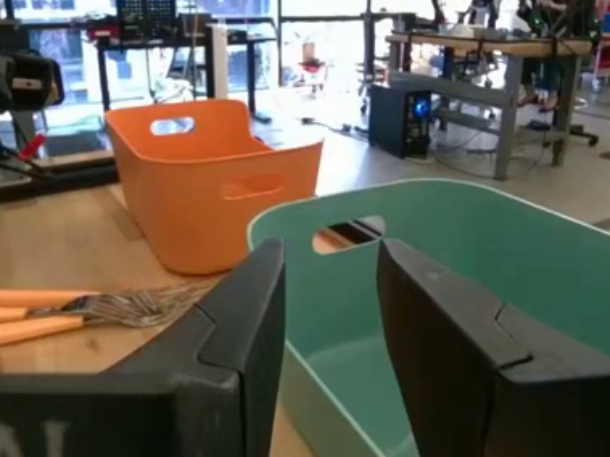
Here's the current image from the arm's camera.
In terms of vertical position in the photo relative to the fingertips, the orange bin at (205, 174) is further up.
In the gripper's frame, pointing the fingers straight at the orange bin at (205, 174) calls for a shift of 8.5 cm to the left and 9.7 cm down.
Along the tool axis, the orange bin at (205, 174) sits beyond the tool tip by 31.7 cm.
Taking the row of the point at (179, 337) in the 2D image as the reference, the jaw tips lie above it.
